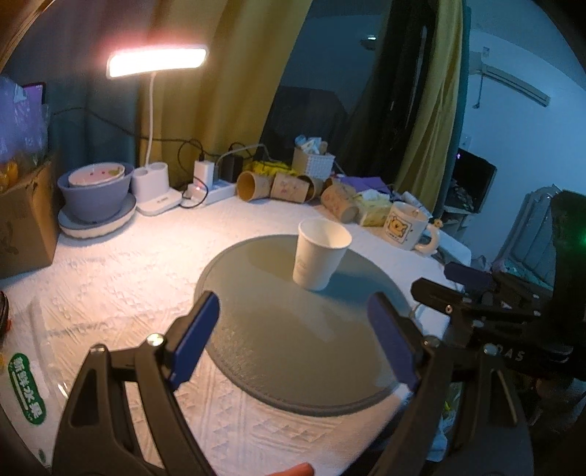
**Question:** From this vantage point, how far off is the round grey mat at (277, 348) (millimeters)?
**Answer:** 215 millimeters

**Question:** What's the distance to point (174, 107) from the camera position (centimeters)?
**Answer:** 36.3 centimeters

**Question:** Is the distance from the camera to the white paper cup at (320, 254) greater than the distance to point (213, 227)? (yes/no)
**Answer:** No

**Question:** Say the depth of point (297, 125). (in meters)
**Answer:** 0.807 meters

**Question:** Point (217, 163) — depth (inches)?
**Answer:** 19.9 inches

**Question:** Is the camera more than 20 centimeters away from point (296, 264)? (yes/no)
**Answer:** Yes

